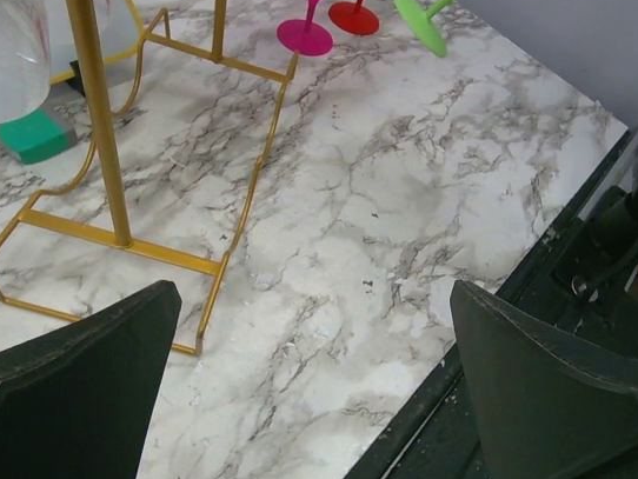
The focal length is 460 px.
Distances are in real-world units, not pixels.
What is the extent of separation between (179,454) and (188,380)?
0.05 metres

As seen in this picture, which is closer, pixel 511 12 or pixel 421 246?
pixel 421 246

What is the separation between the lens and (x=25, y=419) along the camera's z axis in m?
0.08

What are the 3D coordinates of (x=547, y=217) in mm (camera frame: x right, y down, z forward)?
(268, -26, 527)

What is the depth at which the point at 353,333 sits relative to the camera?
397 millimetres

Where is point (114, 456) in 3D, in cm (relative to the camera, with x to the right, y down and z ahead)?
(-4.7, 5.0, 10.9)

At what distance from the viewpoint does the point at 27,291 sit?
357 mm

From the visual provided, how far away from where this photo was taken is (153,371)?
13.1 centimetres

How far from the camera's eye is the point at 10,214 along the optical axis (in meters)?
0.39

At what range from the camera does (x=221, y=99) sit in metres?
0.51

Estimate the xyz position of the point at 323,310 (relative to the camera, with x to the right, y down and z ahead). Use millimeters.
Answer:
(4, 61, 402)

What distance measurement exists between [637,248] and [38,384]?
536mm

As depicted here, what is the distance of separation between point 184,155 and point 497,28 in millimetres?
598

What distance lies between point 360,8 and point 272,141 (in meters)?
0.32

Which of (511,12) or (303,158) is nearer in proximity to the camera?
(303,158)

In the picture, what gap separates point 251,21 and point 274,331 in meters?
0.42

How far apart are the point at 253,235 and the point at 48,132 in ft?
0.66

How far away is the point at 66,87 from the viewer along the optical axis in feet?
1.53

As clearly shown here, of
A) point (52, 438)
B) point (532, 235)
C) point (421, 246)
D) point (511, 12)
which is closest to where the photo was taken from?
point (52, 438)

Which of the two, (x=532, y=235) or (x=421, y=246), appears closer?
(x=421, y=246)

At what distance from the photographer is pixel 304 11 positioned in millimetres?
633

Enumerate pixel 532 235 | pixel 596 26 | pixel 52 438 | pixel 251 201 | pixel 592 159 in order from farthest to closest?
1. pixel 596 26
2. pixel 592 159
3. pixel 532 235
4. pixel 251 201
5. pixel 52 438

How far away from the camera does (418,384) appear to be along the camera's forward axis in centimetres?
38.6
